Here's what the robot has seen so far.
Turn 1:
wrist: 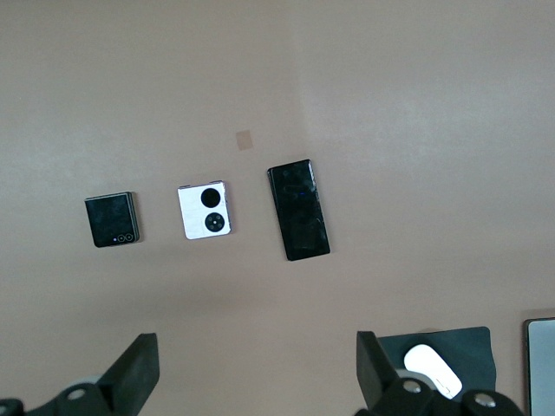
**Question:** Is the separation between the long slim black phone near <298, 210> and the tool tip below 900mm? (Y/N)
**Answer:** Y.

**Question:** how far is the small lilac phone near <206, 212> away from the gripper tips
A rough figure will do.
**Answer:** 395mm.

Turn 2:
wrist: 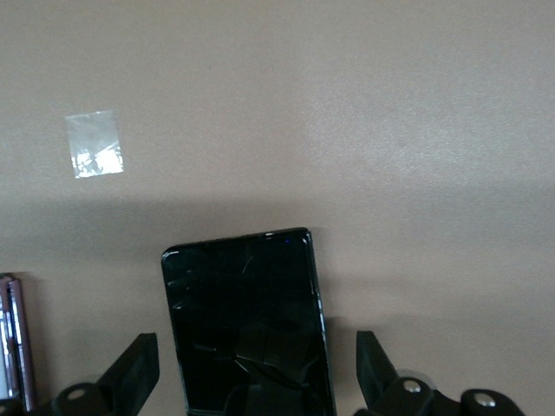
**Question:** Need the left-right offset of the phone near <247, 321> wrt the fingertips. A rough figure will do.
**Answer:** Left by 4mm.

